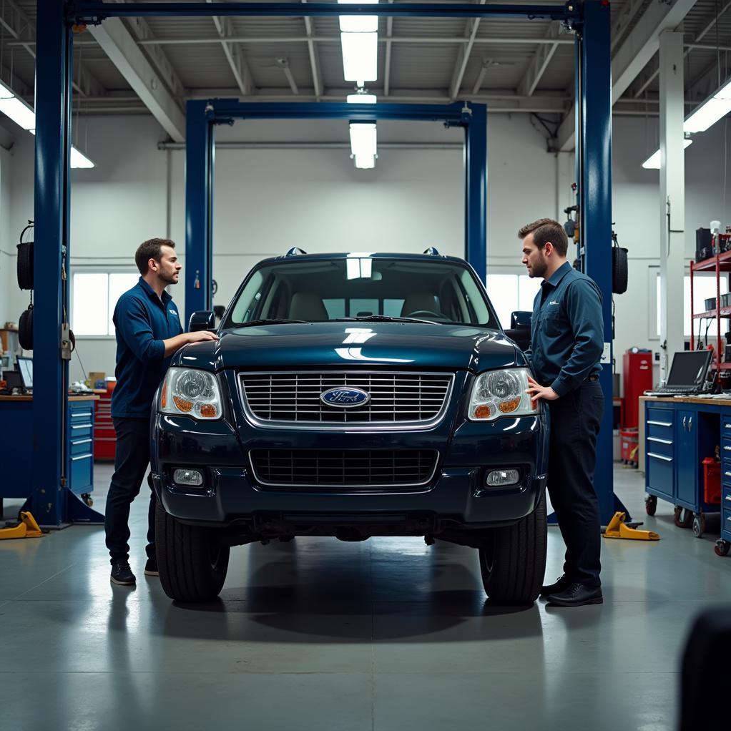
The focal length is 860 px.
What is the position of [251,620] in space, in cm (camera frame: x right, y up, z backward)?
(-46, -103, -347)

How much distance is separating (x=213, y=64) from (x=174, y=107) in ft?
4.16

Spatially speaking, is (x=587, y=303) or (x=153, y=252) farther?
(x=153, y=252)

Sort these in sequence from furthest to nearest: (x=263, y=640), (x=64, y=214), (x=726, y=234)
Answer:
(x=726, y=234), (x=64, y=214), (x=263, y=640)

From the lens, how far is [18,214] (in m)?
16.0

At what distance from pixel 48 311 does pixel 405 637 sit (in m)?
3.67

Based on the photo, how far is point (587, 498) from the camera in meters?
3.70

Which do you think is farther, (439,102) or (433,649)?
(439,102)

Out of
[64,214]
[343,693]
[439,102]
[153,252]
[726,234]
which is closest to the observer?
[343,693]

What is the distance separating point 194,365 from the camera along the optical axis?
129 inches

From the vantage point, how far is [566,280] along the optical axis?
376cm

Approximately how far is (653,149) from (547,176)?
6.29 feet

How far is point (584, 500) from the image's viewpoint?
370 cm

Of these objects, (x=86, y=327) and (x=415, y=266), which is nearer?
(x=415, y=266)

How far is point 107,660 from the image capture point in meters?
2.96

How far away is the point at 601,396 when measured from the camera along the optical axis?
12.3ft

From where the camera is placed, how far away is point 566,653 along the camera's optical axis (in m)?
3.04

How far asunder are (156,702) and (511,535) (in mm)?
1552

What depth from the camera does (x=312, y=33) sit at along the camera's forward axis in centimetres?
1267

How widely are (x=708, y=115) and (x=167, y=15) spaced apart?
746cm

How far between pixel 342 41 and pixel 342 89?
22.0ft

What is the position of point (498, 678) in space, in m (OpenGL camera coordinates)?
(0.43, -1.01, -2.77)

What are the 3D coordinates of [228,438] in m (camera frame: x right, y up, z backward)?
(-0.50, -0.27, -3.11)
